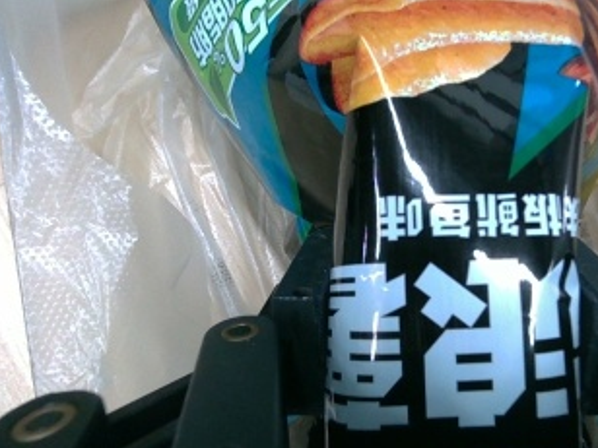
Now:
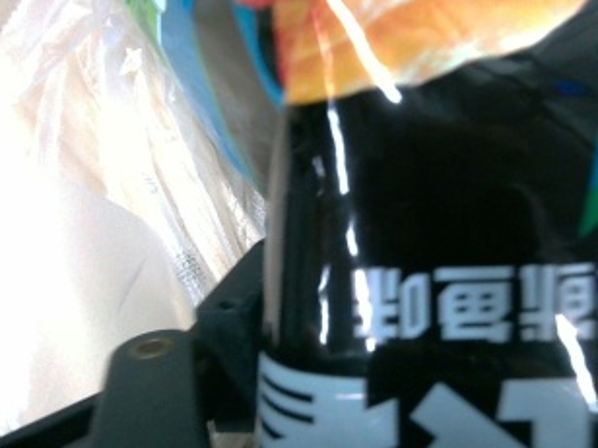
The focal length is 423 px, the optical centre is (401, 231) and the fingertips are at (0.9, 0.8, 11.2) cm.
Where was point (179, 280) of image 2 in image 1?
[214, 282]
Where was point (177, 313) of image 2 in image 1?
[210, 309]
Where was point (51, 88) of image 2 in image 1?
[115, 129]
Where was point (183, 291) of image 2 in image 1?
[217, 292]
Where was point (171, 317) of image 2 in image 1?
[205, 312]
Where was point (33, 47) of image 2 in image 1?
[112, 95]
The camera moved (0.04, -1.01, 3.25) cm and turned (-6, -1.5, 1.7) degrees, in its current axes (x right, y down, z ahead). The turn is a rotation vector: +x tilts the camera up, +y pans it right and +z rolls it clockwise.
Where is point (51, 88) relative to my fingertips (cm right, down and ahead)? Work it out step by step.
Match in image 1: (115, 129)
Lens distortion: small
With the camera's turn undone = (115, 129) rotated by (6, 1.5, -1.7) degrees = (119, 92)
Disparity in x = 119 - 51 = 68 px
Pixels from centre = 119 - 401 = -282 px
Depth = (focal length × move right - pixels from centre × move ahead) / disparity = (423 × 0.04 - (-282) × 3.25) / 68 = (16.92 - (-916.5)) / 68 = 933.42 / 68 = 13.7 cm
Right of the camera ≈ -11.5 cm
Down from the camera ≈ -4.7 cm
Offset = (right, down, depth) - fingertips = (-11.5, -4.7, 13.7) - (0.9, 0.8, 11.2) = (-12.4, -5.5, 2.5) cm
Is that point where the fingertips would close? no
